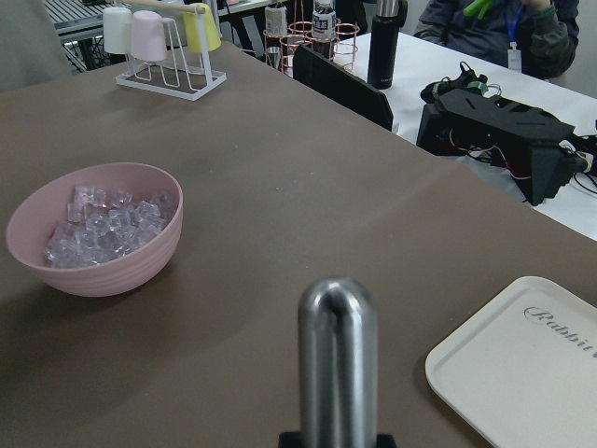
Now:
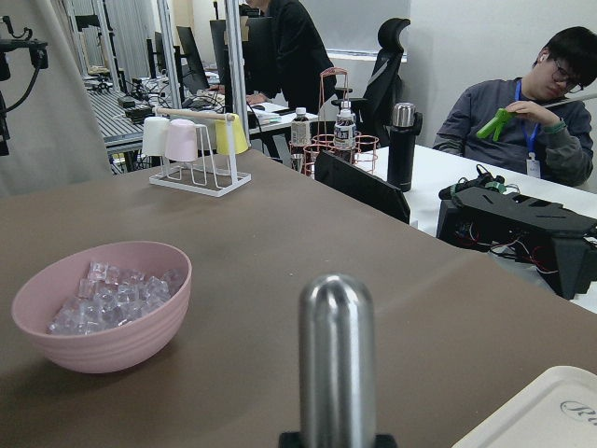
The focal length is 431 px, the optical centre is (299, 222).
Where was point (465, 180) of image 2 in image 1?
[447, 80]
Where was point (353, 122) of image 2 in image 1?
[332, 10]
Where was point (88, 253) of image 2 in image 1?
[71, 177]
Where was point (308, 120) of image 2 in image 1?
[283, 7]
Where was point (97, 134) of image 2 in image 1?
[46, 20]
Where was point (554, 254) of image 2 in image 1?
[530, 162]
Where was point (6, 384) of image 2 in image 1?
[11, 308]
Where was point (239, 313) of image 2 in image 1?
[230, 230]
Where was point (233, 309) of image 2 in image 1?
[224, 226]
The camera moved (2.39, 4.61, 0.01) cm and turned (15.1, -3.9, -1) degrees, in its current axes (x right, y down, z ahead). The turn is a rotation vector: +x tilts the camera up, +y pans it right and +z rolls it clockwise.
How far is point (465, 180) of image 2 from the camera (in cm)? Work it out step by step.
In image 1: (447, 80)
Lens distortion: small
Corrected for the turn = (447, 80) rotated by (-15.1, 3.9, 1) degrees = (474, 199)
Parallax in y = 199 − 180 = 19 px
Pixels from centre = 199 − 222 = -23 px
Depth = (focal length × move down − pixels from centre × move ahead) ÷ parallax = (431 × 4.61 − (-23) × 0.01) ÷ 19 = (1986.91 − (-0.23)) ÷ 19 = 1987.14 ÷ 19 = 104.6 cm
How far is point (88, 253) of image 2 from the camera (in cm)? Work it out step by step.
In image 1: (71, 177)
Lens distortion: small
Corrected for the turn = (71, 177) rotated by (-15.1, 3.9, 1) degrees = (106, 287)
Parallax in y = 287 − 253 = 34 px
Pixels from centre = 287 − 222 = 65 px
Depth = (focal length × move down − pixels from centre × move ahead) ÷ parallax = (431 × 4.61 − 65 × 0.01) ÷ 34 = (1986.91 − 0.65) ÷ 34 = 1986.26 ÷ 34 = 58.4 cm
